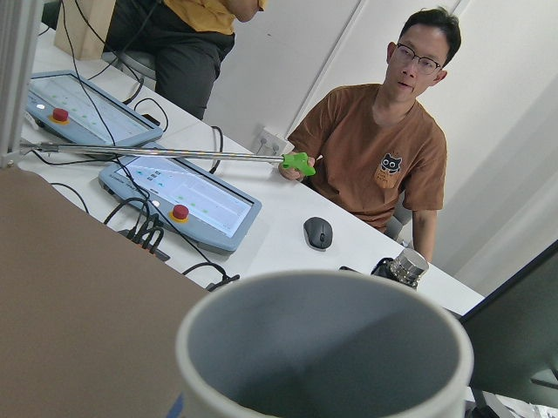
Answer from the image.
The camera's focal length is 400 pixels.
- The spot at pixel [367, 199] and the spot at pixel [296, 243]: which is further from the camera?
A. the spot at pixel [296, 243]
B. the spot at pixel [367, 199]
- B
- camera to the spot at pixel [289, 260] distance pls
A. 87 cm
B. 394 cm
C. 185 cm
D. 41 cm
- A
- Of the spot at pixel [123, 330] and the spot at pixel [458, 31], which one is farther from the camera?
A. the spot at pixel [123, 330]
B. the spot at pixel [458, 31]
- B
- How much distance separates the camera from the spot at pixel [504, 157]?
A. 218 cm
B. 27 cm
C. 109 cm
D. 54 cm
- A
- camera to the spot at pixel [289, 122] distance pls
A. 241 cm
B. 348 cm
- A
- Straight-line distance, the spot at pixel [123, 330] to the spot at pixel [289, 260]?
A. 87 cm
B. 46 cm
C. 25 cm
D. 13 cm
- B
